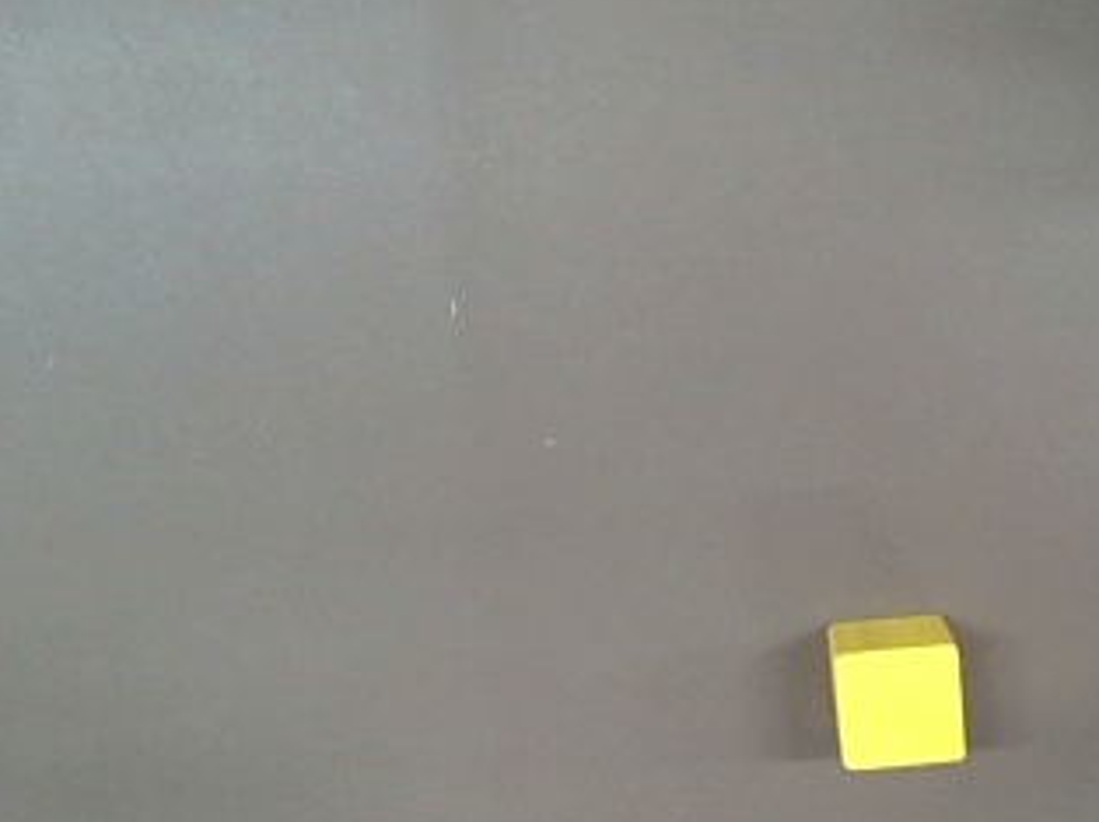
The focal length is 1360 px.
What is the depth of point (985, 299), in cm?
55.9
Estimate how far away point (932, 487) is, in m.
0.573
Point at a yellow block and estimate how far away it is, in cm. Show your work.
Position in the image: (901, 694)
Edges: (892, 621), (904, 764)
Apparent size = √((904 − 892)² + (764 − 621)²) = 144 px
Real size ≈ 5.8 cm
Distance = focal length × real size ÷ apparent size = 1360 × 5.8 ÷ 144 = 54.8 cm
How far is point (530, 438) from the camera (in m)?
0.574
